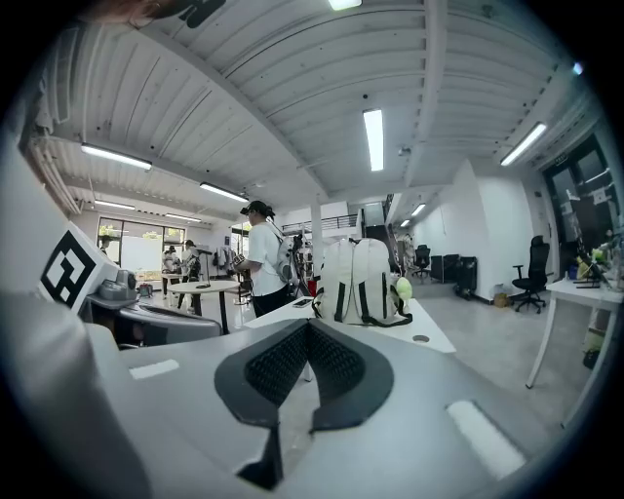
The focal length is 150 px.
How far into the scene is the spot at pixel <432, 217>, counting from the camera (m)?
3.76
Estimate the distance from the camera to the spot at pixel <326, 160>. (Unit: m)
2.27
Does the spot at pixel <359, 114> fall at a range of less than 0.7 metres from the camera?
no
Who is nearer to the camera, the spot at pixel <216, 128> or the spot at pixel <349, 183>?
spot at pixel <216, 128>
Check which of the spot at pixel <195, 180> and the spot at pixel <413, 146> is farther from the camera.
spot at pixel <195, 180>
